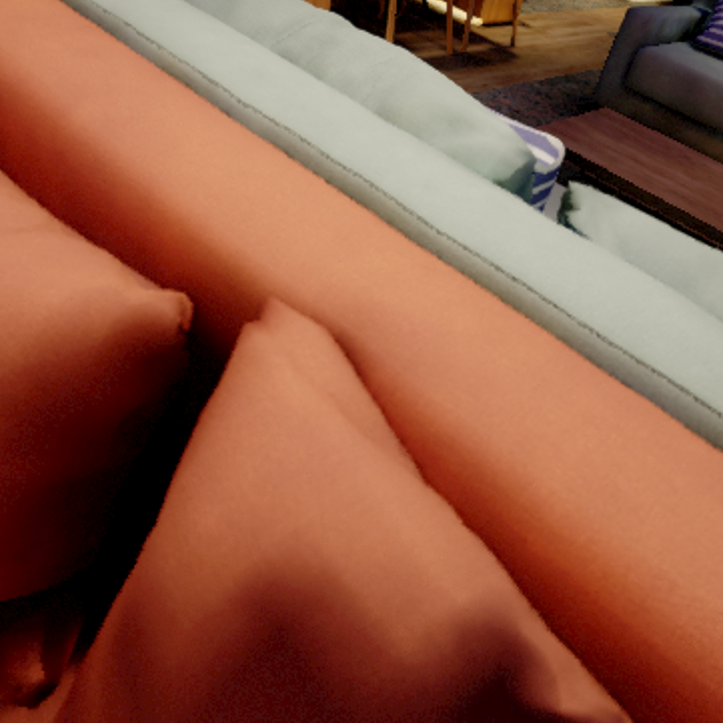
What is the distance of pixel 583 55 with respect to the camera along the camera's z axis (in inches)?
173

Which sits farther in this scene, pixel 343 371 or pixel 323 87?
pixel 323 87

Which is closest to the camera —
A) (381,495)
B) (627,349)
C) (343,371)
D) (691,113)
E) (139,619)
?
(381,495)

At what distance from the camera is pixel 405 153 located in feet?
2.12

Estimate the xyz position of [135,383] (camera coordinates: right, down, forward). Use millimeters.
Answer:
(-149, 14, 458)

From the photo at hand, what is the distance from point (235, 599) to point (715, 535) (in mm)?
264

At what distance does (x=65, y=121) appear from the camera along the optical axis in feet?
2.04

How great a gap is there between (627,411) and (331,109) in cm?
47

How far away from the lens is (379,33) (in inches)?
151

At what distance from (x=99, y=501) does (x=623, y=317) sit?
1.50ft

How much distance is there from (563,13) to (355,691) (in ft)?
20.2

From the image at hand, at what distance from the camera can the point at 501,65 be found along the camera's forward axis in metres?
3.84

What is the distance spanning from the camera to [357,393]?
40 cm

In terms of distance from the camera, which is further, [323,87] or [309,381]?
[323,87]

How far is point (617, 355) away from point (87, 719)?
0.41 m

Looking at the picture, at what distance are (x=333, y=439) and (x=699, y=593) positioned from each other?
22 cm

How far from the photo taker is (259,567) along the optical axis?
12.3 inches

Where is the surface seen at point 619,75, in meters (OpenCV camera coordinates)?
(1.34, -1.47, 3.12)

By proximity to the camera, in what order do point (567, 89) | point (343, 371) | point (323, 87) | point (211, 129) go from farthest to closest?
point (567, 89), point (323, 87), point (211, 129), point (343, 371)

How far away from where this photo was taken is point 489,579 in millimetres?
321

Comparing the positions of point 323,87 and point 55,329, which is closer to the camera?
point 55,329

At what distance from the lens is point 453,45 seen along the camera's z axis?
395 cm

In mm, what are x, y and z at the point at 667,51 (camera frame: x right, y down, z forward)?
(1530, -1546, 2986)
